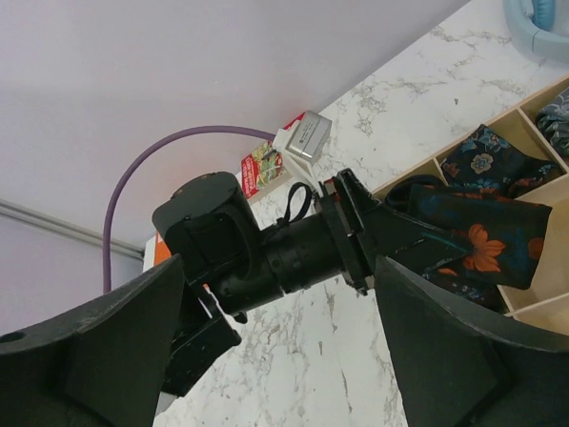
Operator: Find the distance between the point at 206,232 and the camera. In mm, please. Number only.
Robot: 259
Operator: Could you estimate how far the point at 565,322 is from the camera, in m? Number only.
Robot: 0.370
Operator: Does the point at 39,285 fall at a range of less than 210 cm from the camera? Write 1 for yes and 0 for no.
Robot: 1
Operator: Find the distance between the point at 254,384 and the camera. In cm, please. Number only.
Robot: 61.4
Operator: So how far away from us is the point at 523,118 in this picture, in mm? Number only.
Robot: 433
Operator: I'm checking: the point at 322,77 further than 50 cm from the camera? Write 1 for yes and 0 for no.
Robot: 1
